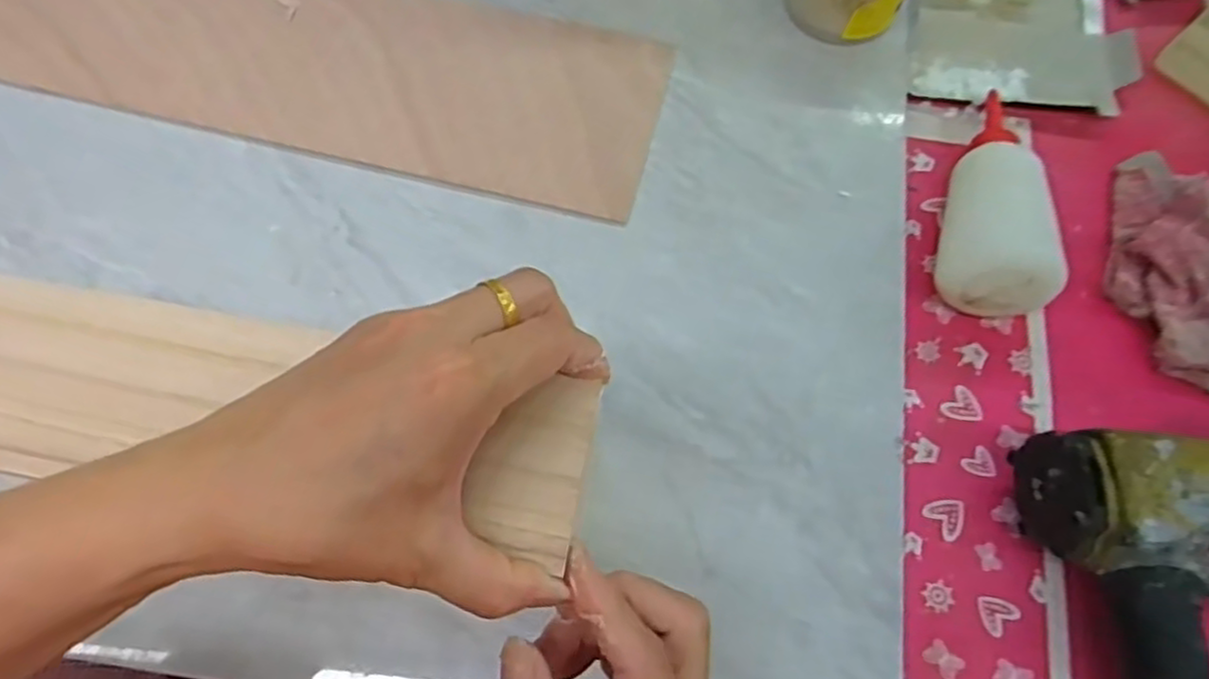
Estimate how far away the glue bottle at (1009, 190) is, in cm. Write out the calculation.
Edge pixels: (996, 90), (996, 317)
True size ≈ 13.8 cm
Apparent size = 317 - 90 = 227 px
Focal length ≈ 740 px
Depth = focal length * true size / apparent size = 740 * 13.8 / 227 = 45.0 cm
